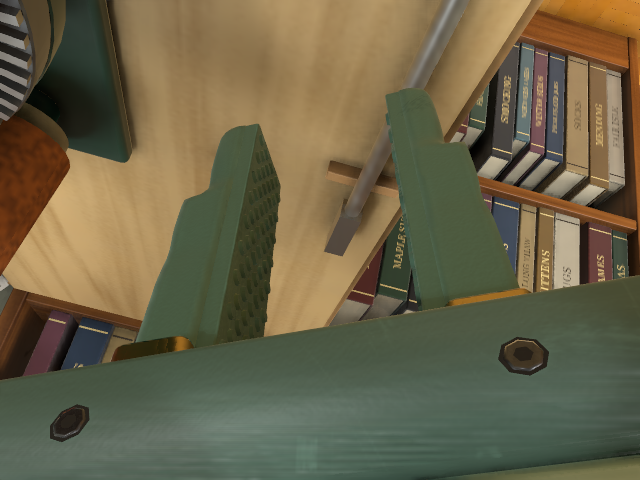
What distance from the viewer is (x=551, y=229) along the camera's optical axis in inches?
35.02

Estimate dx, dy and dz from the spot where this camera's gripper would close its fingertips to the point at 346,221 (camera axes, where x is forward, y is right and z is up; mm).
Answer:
(176, 12, -15)

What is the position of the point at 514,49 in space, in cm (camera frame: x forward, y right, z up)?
(104.9, 34.8, 34.1)

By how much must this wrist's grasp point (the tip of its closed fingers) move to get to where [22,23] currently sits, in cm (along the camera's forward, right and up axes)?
(0.8, -8.3, 3.3)

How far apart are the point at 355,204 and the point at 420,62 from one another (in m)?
0.109

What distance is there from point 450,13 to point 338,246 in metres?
0.183

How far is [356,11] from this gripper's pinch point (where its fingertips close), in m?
0.095

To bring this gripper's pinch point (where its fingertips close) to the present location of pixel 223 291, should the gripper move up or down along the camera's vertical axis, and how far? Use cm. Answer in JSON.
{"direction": "down", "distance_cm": 3.4}

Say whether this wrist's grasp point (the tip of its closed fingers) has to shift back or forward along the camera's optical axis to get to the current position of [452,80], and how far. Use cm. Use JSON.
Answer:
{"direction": "forward", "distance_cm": 9.2}

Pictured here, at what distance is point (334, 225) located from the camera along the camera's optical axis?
13.46 inches

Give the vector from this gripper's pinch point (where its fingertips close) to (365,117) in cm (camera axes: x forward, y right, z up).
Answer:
(12.4, 1.9, 3.2)

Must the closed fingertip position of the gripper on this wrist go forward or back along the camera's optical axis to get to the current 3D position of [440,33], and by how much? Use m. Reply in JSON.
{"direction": "forward", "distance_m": 0.051}

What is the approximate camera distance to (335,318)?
872mm

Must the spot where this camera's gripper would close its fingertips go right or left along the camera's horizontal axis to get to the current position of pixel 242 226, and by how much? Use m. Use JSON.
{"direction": "left", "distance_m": 0.018}

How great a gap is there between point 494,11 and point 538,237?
725 mm

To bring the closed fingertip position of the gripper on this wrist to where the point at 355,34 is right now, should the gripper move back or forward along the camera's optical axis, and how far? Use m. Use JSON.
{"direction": "forward", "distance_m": 0.081}

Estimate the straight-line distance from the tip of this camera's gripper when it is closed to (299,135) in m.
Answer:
0.150

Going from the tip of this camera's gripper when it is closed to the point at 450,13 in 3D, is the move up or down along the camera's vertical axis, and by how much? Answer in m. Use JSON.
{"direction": "up", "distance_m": 0.050}

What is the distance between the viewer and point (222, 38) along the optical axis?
0.815 ft

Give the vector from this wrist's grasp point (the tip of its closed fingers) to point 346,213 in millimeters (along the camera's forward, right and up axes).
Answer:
(174, 12, -10)
